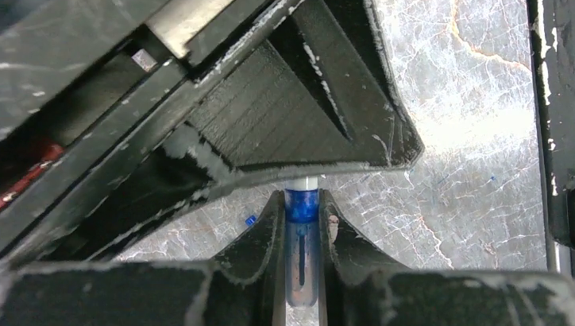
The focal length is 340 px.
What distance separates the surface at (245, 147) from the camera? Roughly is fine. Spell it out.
ninety millimetres
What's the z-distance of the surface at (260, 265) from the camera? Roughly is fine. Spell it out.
seventy-five millimetres
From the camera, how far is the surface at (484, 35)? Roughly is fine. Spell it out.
two hundred twenty-seven millimetres
